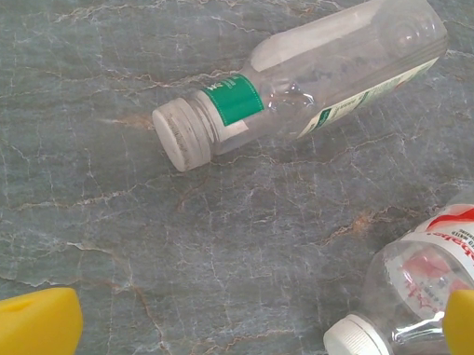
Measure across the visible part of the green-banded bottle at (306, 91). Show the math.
Physical size ≈ 6.2 cm
Endpoints: (279, 33), (322, 125)
Size in pixels = √((322 - 279)² + (125 - 33)²) = 102 px
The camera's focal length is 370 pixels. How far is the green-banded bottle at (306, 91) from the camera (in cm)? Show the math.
Depth = focal length · physical size / size in pixels = 370 · 6.2 / 102 = 22.5 cm
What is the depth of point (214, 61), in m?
0.270
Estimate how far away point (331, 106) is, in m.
0.220
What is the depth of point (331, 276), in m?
0.236
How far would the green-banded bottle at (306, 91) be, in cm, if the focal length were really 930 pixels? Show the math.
Depth = focal length · physical size / size in pixels = 930 · 6.2 / 102 = 56.5 cm
